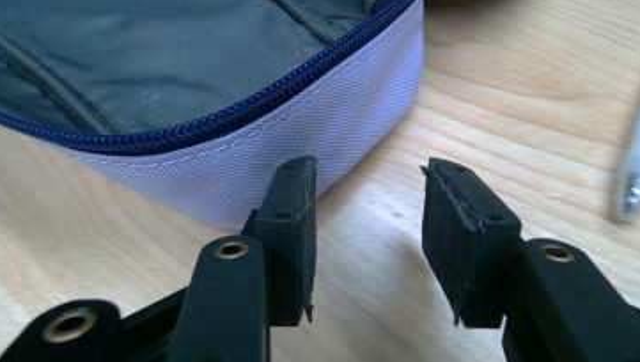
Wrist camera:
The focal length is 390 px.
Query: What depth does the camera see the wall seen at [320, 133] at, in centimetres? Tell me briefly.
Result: 9.3 cm, roughly.
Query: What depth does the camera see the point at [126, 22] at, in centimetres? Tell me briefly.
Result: 16.6 cm, roughly.
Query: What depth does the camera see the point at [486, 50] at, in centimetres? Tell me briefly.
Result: 15.8 cm, roughly.
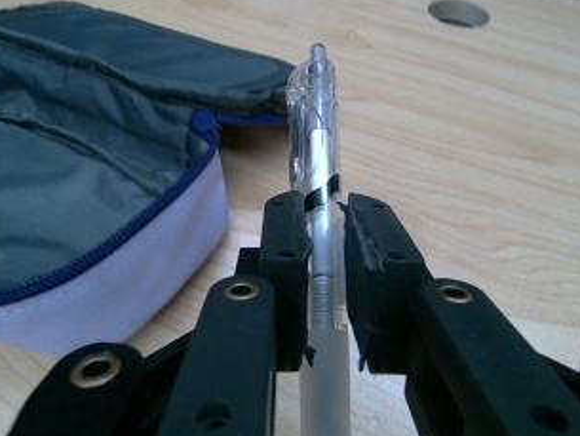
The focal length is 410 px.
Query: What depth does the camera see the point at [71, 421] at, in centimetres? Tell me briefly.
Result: 5.0 cm, roughly.
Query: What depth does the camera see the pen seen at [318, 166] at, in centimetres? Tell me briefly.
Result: 11.3 cm, roughly.
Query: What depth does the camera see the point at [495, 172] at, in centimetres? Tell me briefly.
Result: 22.4 cm, roughly.
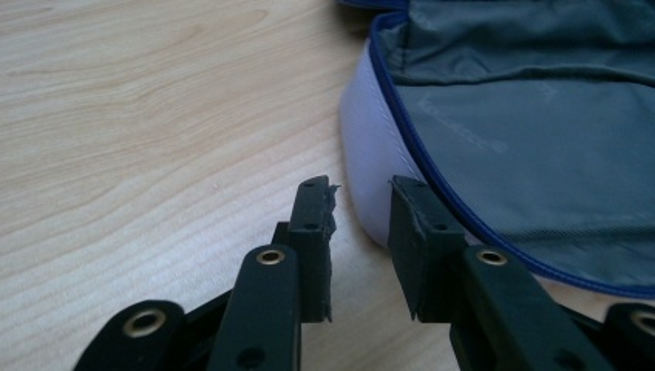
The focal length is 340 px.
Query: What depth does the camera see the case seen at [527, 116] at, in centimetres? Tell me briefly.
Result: 16.7 cm, roughly.
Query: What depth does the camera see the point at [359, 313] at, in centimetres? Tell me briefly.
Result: 11.4 cm, roughly.
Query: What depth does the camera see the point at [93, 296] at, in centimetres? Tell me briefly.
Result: 11.4 cm, roughly.
